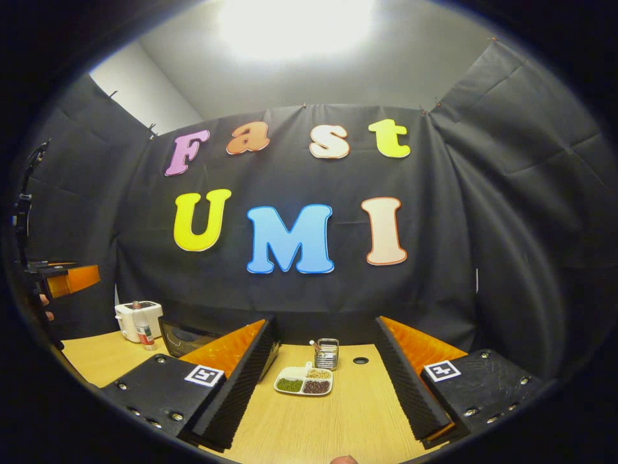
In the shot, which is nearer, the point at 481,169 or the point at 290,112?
the point at 481,169

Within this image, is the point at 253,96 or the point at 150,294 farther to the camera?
the point at 253,96

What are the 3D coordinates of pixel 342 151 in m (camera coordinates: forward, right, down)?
(0.866, 0.147, -0.418)

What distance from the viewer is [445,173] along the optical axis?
768mm

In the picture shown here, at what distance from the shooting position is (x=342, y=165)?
2.780ft

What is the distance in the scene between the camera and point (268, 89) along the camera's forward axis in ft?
6.143

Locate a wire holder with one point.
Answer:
(326, 354)

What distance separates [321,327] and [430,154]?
1.009 meters

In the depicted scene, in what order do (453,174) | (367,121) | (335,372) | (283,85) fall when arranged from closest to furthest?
(335,372), (453,174), (367,121), (283,85)

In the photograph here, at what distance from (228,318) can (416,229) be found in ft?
2.898

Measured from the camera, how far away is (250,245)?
813 mm

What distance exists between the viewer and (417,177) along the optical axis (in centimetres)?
79.9

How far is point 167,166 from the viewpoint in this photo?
96.3cm

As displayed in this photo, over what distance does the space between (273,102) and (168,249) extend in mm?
2290

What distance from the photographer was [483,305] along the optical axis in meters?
0.554

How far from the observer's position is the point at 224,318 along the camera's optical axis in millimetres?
760

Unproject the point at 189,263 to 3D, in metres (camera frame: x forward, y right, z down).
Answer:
(0.826, -0.550, 0.161)

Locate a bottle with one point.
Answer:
(143, 332)

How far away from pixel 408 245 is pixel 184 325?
829mm
